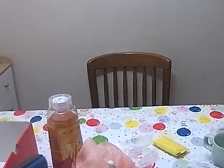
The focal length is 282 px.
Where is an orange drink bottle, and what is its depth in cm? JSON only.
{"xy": [64, 140], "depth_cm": 50.4}
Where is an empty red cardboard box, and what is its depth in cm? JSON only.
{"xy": [20, 150], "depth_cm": 50.9}
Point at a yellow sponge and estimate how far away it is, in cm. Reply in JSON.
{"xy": [170, 146], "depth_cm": 66.4}
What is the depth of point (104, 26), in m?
1.463
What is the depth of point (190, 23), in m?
1.512
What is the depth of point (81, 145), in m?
0.534
